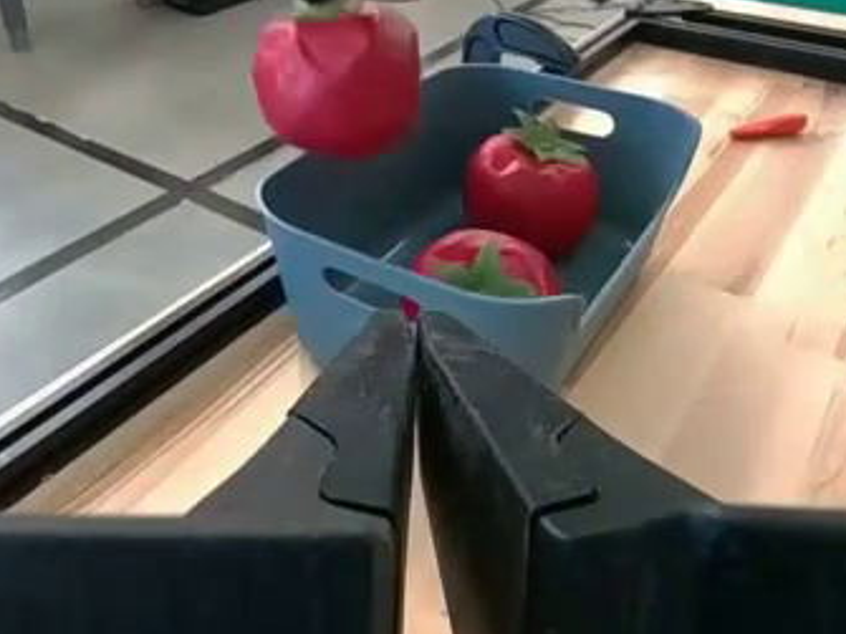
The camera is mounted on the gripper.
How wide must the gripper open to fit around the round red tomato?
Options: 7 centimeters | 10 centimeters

7 centimeters

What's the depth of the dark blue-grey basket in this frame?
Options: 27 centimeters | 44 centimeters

44 centimeters

